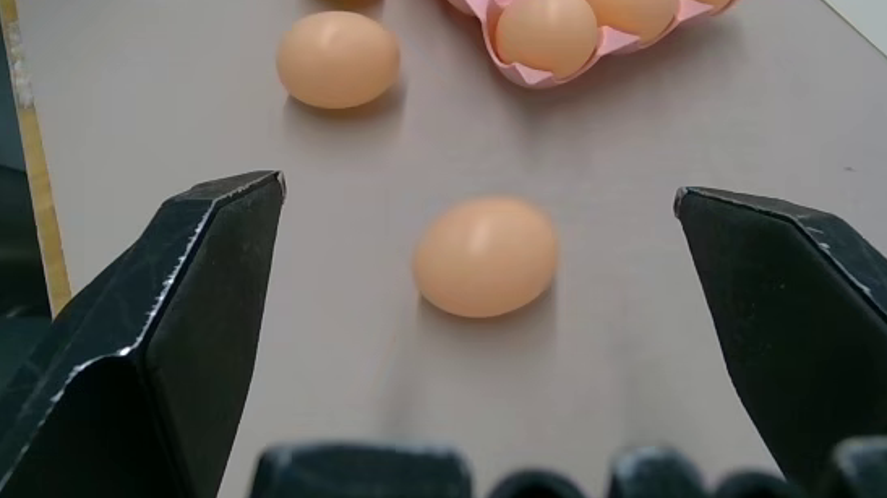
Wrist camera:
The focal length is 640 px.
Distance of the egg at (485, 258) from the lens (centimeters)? Roughly 18.8 cm.
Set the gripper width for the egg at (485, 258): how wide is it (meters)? Roughly 0.044 m.
